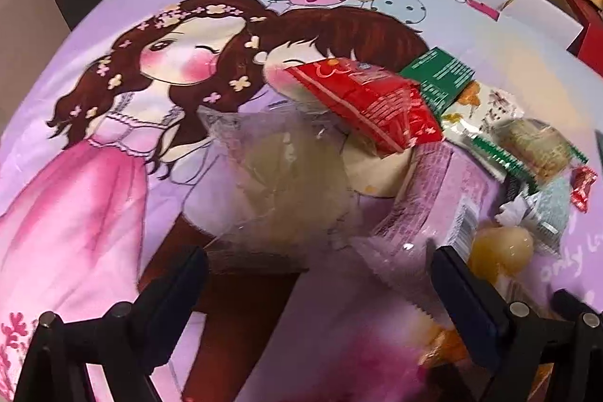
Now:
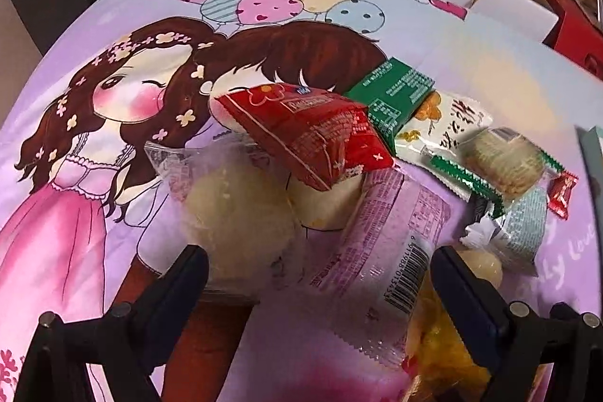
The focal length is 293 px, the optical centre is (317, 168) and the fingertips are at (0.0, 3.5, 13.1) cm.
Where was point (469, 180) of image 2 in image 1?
[507, 161]
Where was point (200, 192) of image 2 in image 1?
[259, 153]
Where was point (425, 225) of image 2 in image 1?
[473, 192]
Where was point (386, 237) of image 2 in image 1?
[443, 199]
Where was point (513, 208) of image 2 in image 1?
[543, 191]
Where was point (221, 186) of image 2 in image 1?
[282, 149]
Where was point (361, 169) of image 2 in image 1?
[414, 141]
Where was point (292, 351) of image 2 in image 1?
[338, 319]
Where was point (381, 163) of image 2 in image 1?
[432, 136]
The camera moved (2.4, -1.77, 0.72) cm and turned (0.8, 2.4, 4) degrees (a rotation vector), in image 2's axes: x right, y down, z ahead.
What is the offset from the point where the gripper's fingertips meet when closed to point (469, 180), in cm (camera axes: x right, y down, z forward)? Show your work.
In image 1: (507, 161)
Lens distortion: too large to triangulate
Depth ≈ 15.7 cm
Right of the camera ≈ 9.1 cm
Down from the camera ≈ 0.7 cm
Offset = (right, down, depth) - fingertips = (9.1, 0.7, 15.7) - (0.0, 3.5, 13.1) = (9.1, -2.8, 2.6) cm
If I closed now, would that point be between the fingertips? no
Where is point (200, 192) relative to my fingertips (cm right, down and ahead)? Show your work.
In image 1: (259, 153)
Lens distortion: too large to triangulate
Depth ≈ 12.9 cm
Right of the camera ≈ -5.5 cm
Down from the camera ≈ 1.1 cm
Offset = (right, down, depth) - fingertips = (-5.5, 1.1, 12.9) - (0.0, 3.5, 13.1) = (-5.5, -2.4, -0.2) cm
If I closed now, would that point be between the fingertips? no
